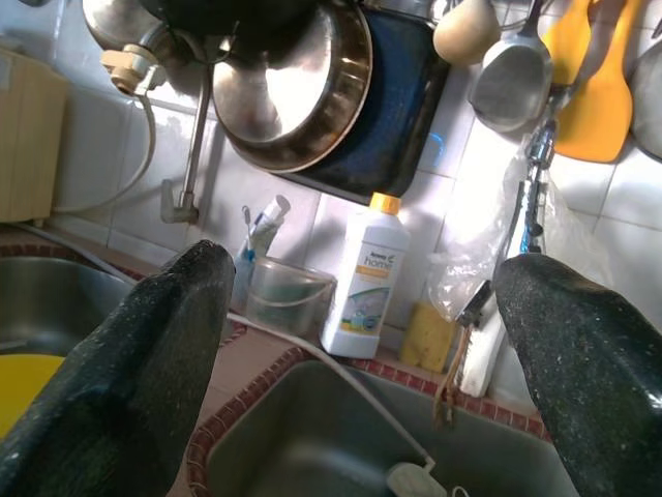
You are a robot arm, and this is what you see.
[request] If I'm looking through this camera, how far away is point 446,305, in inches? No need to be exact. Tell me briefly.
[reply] Roughly 21 in from the viewpoint.
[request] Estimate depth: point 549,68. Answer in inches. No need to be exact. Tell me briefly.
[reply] 19 in, roughly.
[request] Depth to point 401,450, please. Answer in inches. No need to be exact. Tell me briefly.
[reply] Estimated at 22 in.
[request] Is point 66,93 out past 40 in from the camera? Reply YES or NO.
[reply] NO
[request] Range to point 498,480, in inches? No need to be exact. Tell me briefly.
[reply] Maybe 21 in.
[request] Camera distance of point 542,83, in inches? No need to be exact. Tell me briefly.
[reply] Maybe 19 in.
